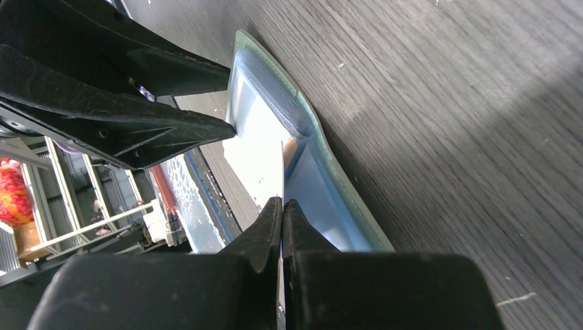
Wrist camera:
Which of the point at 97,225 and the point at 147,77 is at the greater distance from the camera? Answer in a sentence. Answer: I think the point at 97,225.
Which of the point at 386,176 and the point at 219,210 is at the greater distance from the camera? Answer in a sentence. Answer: I think the point at 219,210.
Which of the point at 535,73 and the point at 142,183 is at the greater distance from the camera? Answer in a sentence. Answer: I think the point at 142,183.
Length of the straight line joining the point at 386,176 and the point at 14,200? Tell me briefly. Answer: approx 430.1 centimeters
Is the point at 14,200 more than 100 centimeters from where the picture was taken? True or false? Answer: True
